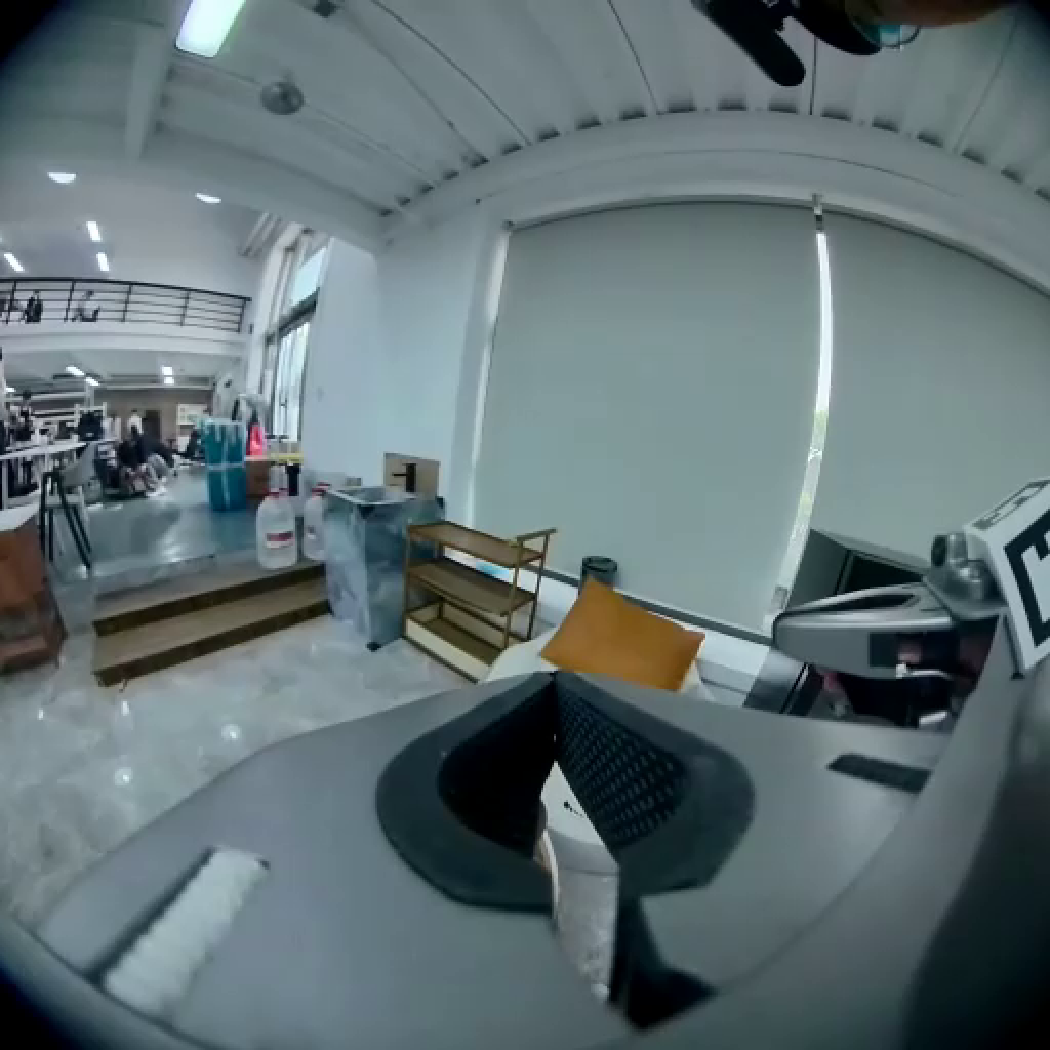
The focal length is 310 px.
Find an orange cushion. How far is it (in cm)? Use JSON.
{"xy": [608, 636], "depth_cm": 115.1}
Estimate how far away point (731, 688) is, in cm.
112.7
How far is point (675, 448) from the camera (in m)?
1.324
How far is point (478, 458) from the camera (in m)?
1.847
